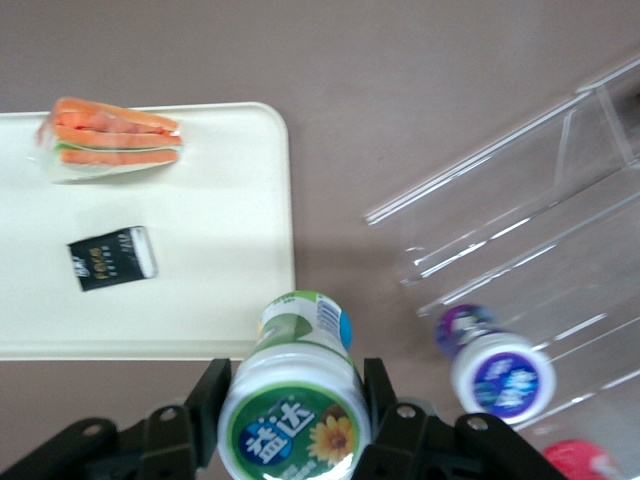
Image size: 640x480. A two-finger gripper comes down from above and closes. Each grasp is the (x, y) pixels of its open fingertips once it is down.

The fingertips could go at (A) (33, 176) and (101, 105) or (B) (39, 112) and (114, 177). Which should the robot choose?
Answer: B

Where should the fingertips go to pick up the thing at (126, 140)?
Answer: [[56, 97], [87, 188]]

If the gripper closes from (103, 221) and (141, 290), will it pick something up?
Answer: Yes

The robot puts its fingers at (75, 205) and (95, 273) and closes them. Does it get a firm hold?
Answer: No

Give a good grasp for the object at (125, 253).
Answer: [[107, 223], [128, 290]]

